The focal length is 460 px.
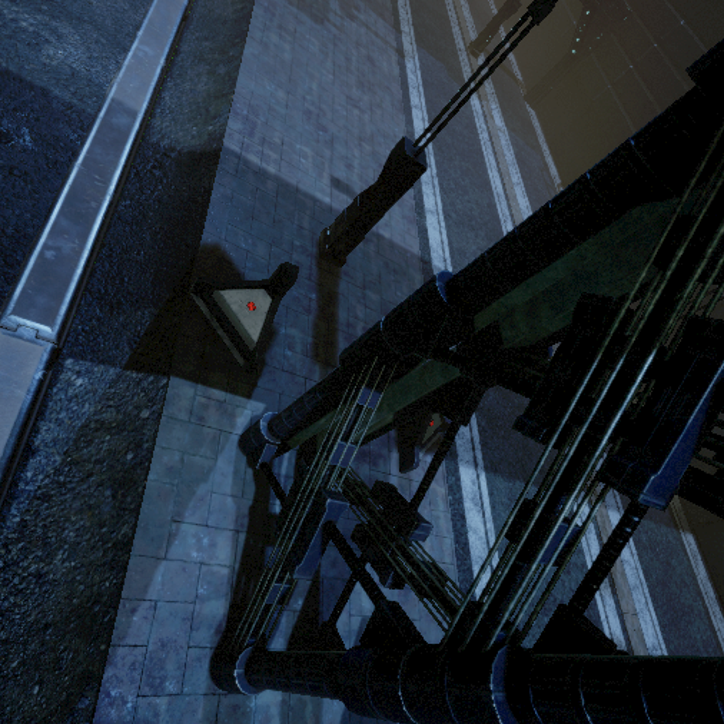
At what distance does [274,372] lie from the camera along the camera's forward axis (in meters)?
6.90

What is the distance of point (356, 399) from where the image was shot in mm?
4089

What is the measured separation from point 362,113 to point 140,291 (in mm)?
8770

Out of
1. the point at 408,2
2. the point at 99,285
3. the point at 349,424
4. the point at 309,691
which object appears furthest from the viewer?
the point at 408,2

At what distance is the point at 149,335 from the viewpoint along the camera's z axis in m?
6.48

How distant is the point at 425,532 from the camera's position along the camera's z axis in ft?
14.9

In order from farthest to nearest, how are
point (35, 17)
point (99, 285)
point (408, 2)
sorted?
point (408, 2) > point (35, 17) > point (99, 285)

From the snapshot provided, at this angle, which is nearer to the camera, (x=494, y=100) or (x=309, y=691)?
(x=309, y=691)

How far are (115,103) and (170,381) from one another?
5.52m

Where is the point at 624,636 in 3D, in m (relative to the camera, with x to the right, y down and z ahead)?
(5.21, 5.51, 9.31)

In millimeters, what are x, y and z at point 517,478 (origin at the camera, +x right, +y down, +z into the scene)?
(3121, 2409, 9485)

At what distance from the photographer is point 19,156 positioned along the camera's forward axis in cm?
713

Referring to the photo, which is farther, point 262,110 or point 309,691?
point 262,110

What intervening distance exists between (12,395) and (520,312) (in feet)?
17.8

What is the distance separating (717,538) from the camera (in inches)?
511

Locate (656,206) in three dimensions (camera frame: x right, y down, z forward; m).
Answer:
(1.69, -0.89, 2.86)

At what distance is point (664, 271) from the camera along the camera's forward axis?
2415mm

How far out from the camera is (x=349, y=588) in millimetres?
5024

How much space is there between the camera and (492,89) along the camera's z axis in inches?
868

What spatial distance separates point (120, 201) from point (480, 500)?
8367mm

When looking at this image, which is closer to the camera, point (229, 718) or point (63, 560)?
point (229, 718)

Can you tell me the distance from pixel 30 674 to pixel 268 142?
9.43m

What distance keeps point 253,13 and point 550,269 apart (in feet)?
40.2
